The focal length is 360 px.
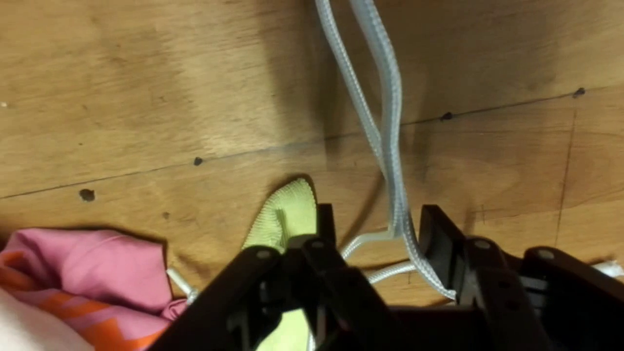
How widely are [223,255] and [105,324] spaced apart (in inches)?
3.60

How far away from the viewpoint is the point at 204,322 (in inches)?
3.43

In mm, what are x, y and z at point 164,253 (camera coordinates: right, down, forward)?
(-104, 53, 249)

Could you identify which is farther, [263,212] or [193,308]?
[263,212]

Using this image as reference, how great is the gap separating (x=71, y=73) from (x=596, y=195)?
12.31 inches

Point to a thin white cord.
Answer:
(390, 112)

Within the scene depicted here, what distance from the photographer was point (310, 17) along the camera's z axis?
0.17 meters

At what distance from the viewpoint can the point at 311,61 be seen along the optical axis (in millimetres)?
185

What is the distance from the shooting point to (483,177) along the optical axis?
217mm

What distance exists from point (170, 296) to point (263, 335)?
0.585ft

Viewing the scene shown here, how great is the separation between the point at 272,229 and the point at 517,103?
0.501 ft

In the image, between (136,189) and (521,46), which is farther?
(136,189)

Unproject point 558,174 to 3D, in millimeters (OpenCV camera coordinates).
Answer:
(148, -2, 216)

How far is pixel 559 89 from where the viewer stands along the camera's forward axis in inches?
7.52

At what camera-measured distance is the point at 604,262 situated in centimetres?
24.8

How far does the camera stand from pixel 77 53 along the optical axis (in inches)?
7.25

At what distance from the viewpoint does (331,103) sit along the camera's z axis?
0.20 meters

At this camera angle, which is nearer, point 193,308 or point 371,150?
point 193,308
